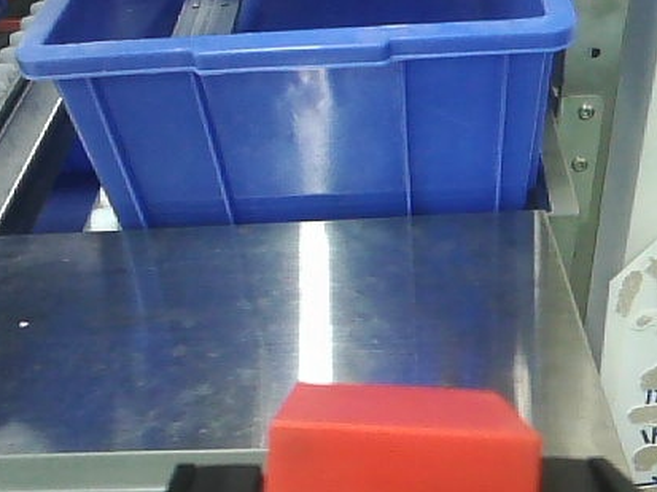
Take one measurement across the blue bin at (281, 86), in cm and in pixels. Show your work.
Real size ≈ 31.7 cm
Edge pixels: (59, 86), (546, 86)
Apparent size = 546 - 59 = 487 px
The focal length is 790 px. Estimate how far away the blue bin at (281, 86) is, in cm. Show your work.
Depth = focal length · real size / apparent size = 790 · 31.7 / 487 = 51.4 cm
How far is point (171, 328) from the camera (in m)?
0.496
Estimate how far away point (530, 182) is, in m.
0.597
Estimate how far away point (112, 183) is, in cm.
57.4
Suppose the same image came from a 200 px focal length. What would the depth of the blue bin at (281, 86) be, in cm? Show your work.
Depth = focal length · real size / apparent size = 200 · 31.7 / 487 = 13.0 cm
